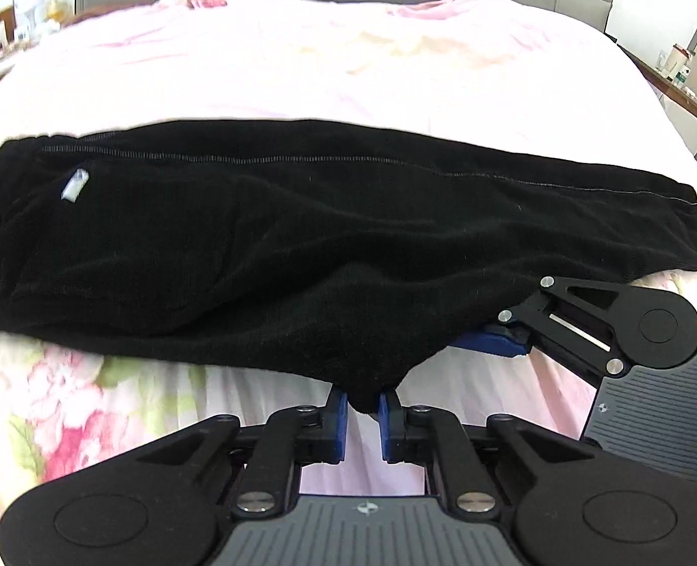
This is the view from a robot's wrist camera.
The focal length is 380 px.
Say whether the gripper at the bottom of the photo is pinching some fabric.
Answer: Yes, the gripper is pinching the edge of some fabric.
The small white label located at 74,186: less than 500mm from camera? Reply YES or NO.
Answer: YES
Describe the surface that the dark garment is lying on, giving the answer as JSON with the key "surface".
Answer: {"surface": "floral fabric cover"}
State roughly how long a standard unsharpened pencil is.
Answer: A standard unsharpened pencil is about 19 centimetres long.
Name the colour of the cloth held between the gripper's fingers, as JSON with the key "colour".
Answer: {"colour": "black"}
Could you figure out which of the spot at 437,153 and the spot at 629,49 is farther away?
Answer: the spot at 629,49
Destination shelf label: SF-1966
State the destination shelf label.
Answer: SF-1966
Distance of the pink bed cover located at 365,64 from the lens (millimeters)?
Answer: 471mm
